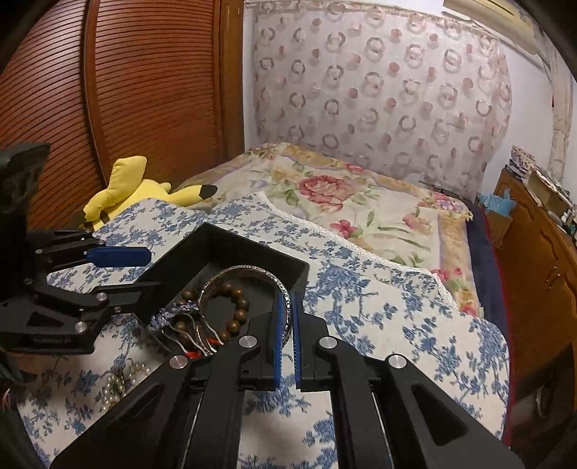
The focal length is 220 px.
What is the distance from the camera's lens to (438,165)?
1.47 m

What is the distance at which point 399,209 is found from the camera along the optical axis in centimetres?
90.2

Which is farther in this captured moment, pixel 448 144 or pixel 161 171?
pixel 448 144

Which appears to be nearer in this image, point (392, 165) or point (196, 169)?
point (196, 169)

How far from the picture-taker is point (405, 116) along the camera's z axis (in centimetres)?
138.5

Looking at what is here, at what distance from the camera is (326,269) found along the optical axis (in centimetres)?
26.3

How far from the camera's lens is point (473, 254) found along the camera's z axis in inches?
26.98

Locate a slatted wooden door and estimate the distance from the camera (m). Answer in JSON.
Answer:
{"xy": [152, 90], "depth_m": 0.633}

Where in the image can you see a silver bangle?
(245, 269)

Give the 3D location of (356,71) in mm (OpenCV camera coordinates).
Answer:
(552, -1379, 1329)

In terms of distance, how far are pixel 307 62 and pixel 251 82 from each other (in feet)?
1.95

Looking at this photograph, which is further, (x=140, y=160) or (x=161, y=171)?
(x=161, y=171)

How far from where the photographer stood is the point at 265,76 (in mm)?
1637

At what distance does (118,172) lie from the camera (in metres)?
0.46

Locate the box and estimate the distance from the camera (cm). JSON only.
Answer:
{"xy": [216, 238], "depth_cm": 23.4}

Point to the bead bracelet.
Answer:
[231, 310]

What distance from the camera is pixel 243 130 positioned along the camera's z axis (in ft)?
6.58

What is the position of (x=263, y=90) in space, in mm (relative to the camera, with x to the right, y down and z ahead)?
(-231, -1459, 1741)

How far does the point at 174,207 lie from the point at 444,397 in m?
0.42

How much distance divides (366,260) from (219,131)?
1058 mm

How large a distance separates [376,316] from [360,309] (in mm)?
19
